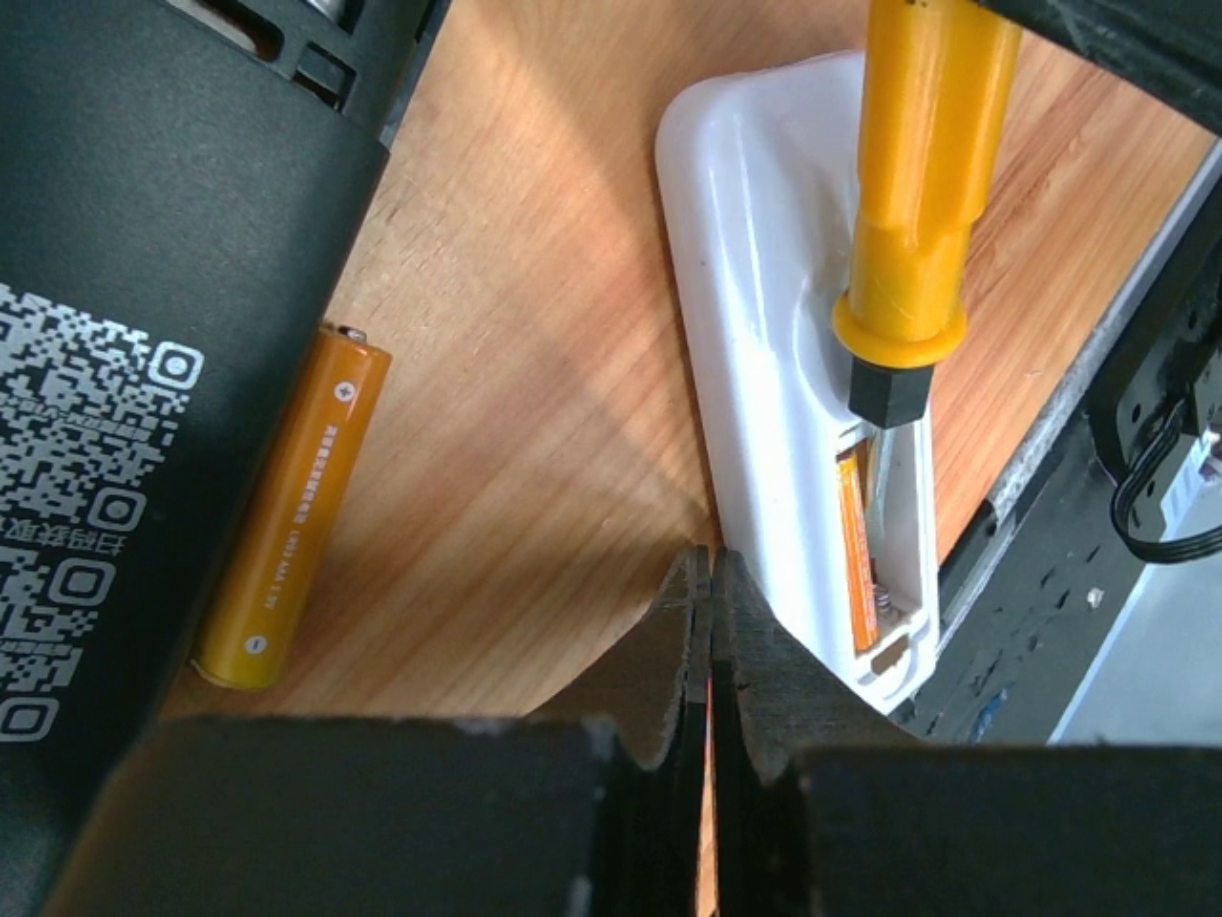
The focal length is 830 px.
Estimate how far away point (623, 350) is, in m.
0.130
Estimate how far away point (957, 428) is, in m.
0.203
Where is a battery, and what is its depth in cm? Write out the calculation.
Pixel: (249, 625)
Opposite edges: (227, 686), (355, 332)
Apparent span = √((355 - 227)² + (686 - 332)²) = 376 px
Physical span ≈ 4.3 cm
Distance = focal length · physical span / apparent span = 830 · 4.3 / 376 = 9.5 cm
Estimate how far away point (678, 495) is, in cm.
14.6
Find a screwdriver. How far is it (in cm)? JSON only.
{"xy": [942, 46], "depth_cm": 8.4}
